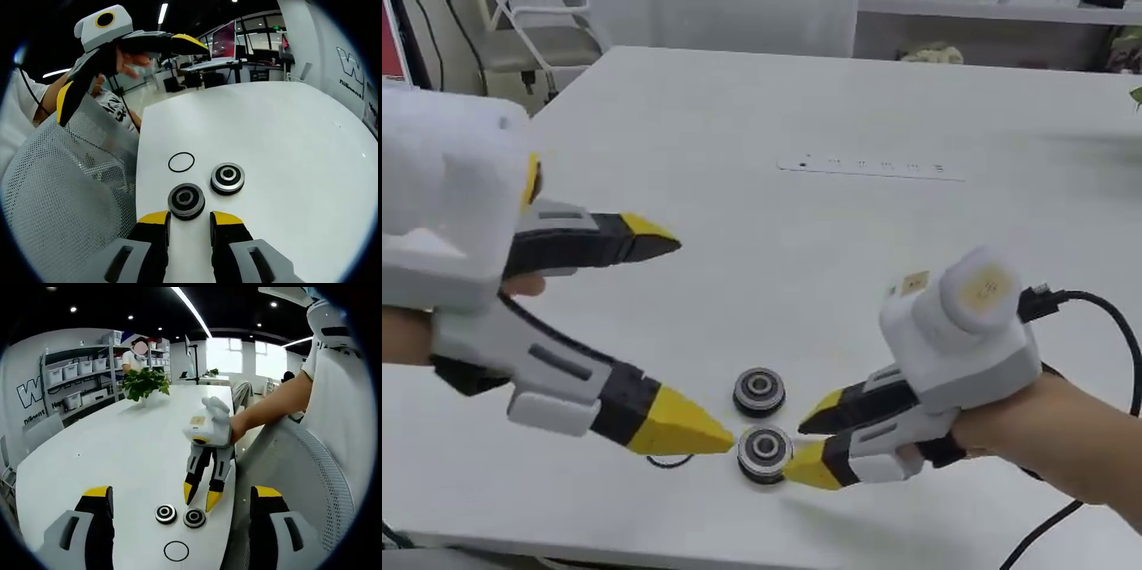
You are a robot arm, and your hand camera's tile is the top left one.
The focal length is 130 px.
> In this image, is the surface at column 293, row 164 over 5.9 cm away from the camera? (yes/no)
Yes
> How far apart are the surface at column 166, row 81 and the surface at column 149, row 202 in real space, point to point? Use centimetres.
335.1
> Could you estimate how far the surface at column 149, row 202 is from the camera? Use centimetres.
15.6
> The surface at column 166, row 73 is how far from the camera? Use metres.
2.785
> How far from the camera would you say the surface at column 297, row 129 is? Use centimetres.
20.3
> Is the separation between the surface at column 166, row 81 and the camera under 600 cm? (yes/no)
Yes
